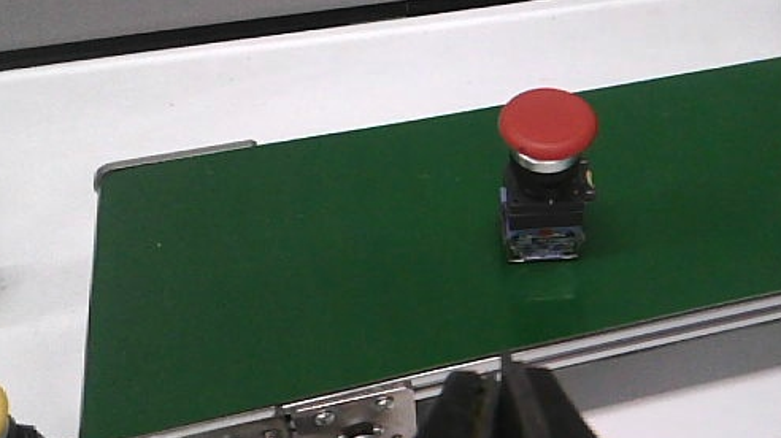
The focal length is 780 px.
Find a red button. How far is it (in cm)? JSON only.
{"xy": [548, 122], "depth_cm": 29.2}
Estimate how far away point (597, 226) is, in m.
0.36
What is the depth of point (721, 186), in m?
0.38
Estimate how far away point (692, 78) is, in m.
0.43
